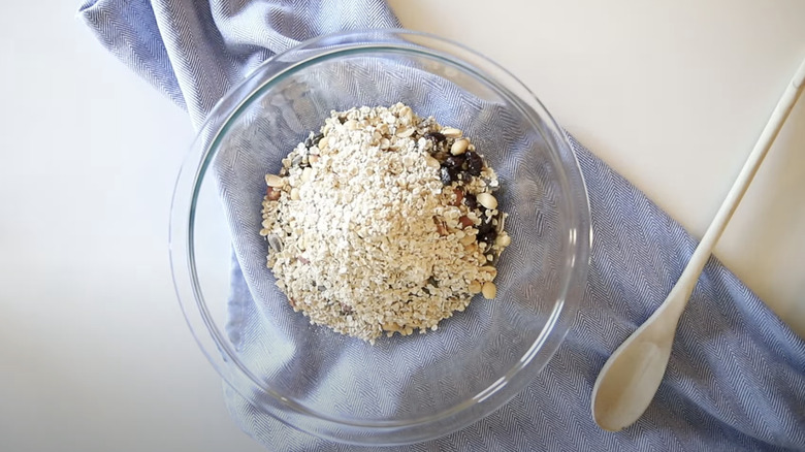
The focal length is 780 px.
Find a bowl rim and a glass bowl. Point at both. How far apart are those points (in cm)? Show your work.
Bowl rim: pixel (225, 351), depth ≈ 48.4 cm
Glass bowl: pixel (393, 364), depth ≈ 49.7 cm
Difference across the image ≈ 10.5 cm
Depth difference = 49.7 - 48.4 = 1.3 cm
Straight-line distance = sqrt(difference across the image^2 + depth difference^2) = sqrt(10.5^2 + 1.3^2) = 10.6 cm
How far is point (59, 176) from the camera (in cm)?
51.5
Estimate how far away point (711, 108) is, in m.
0.494
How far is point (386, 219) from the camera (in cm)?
43.7
